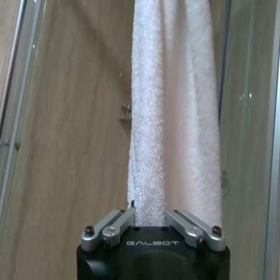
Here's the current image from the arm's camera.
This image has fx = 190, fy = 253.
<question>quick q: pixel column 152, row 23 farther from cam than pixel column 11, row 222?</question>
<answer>Nope.</answer>
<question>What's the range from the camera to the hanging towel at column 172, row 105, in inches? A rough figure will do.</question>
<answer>9</answer>
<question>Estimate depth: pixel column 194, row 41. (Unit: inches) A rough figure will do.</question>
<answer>9</answer>
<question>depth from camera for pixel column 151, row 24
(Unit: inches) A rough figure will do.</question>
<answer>8</answer>
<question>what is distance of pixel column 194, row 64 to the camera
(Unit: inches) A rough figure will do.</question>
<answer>9</answer>
